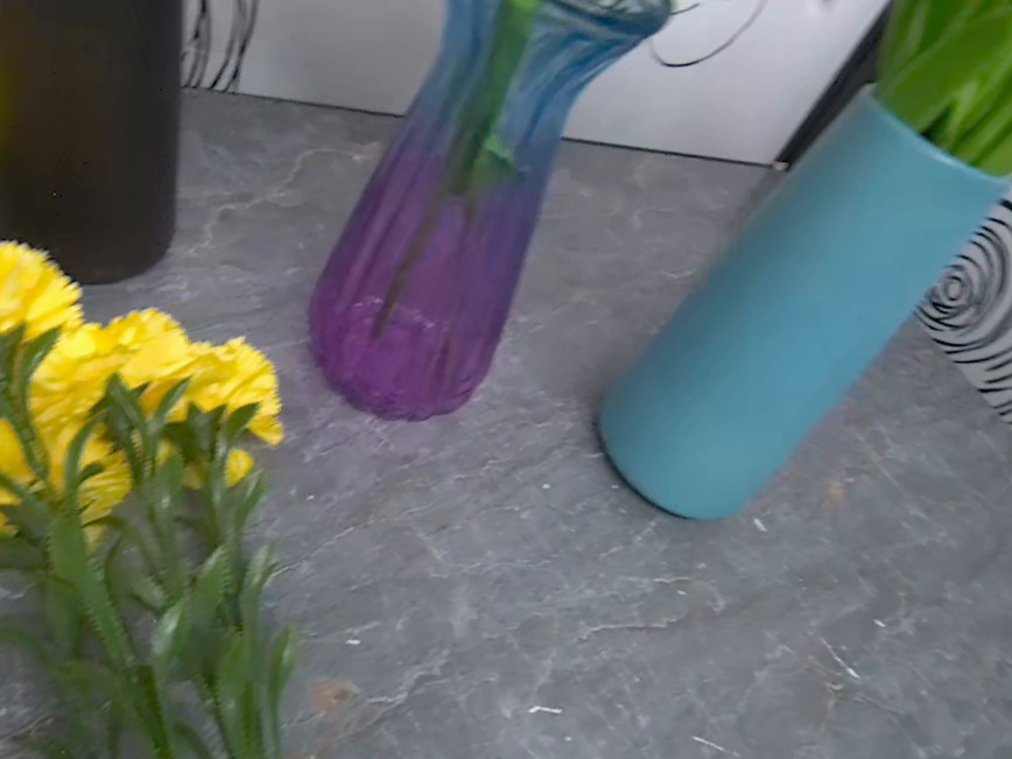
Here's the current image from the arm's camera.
**Give me the range from the camera to the purple vase at pixel (429, 254). [centimetres]**
36.8

**The blue vase at pixel (826, 274) and the purple vase at pixel (429, 254): distance, in centimetres?**
17.8

**Let's figure out how wide the blue vase at pixel (826, 274) is. [centimetres]**
8.4

**The blue vase at pixel (826, 274) — real length, in centimetres?**
20.7

**What depth does the camera see the blue vase at pixel (826, 274) at, in centimetres?**
35.0

